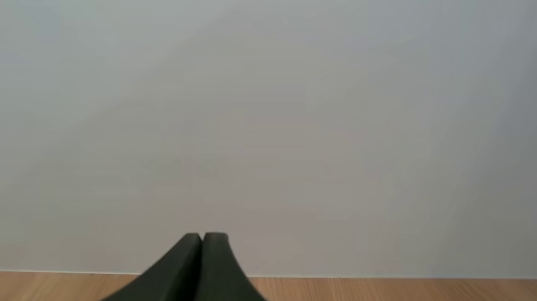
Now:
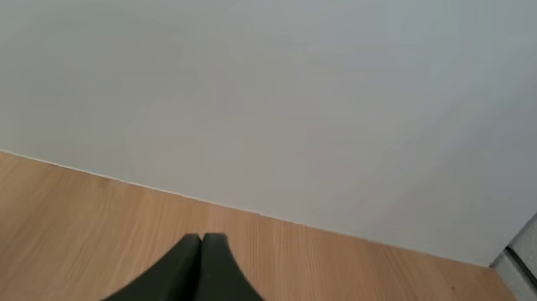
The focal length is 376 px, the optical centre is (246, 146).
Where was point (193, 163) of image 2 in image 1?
[230, 236]
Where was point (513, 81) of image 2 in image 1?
[512, 69]
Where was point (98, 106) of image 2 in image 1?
[127, 201]
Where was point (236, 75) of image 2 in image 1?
[248, 136]
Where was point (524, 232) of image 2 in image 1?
out of view
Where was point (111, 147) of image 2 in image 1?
[147, 239]
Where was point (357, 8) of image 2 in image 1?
[340, 44]
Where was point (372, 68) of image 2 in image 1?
[373, 93]
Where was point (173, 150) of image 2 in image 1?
[207, 228]
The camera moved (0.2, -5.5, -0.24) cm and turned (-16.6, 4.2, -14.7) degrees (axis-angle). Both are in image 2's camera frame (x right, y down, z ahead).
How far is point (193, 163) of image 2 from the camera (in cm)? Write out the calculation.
In image 1: (230, 236)
Lens distortion: small
With the camera's turn undone = (230, 236) rotated by (16.6, -4.2, 14.7) degrees = (195, 116)
Disparity in y = 116 - 163 = -47 px
Pixels from centre = 116 - 146 = -30 px
Depth = (focal length · move down - pixels from centre · move ahead) / disparity = (376 · (-5.5) - (-30) · (-0.24)) / (-47) = (-2068 - 7.2) / (-47) = -2075.2 / (-47) = 44.2 cm
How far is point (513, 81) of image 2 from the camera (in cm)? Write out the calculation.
In image 1: (512, 69)
Lens distortion: small
With the camera's turn undone = (512, 69) rotated by (16.6, -4.2, 14.7) degrees = (516, 26)
Disparity in y = 26 - 81 = -55 px
Pixels from centre = 26 - 146 = -120 px
Depth = (focal length · move down - pixels from centre · move ahead) / disparity = (376 · (-5.5) - (-120) · (-0.24)) / (-55) = (-2068 - 28.8) / (-55) = -2096.8 / (-55) = 38.1 cm
